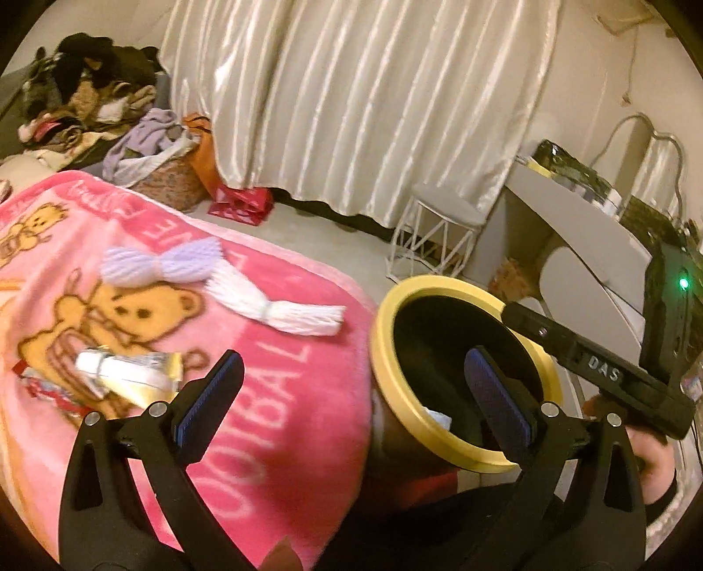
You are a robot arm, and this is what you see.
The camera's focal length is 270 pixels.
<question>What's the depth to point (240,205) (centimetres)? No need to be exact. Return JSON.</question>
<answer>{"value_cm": 132}</answer>
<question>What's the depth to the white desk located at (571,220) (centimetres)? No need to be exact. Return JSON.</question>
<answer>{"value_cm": 59}</answer>
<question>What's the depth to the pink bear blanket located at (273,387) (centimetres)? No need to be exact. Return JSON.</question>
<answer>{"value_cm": 21}</answer>
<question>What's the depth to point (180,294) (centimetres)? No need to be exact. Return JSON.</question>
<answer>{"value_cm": 25}</answer>
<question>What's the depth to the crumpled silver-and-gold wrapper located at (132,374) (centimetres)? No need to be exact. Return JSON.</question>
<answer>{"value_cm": 14}</answer>
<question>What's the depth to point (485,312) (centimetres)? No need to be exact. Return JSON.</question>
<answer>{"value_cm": 37}</answer>
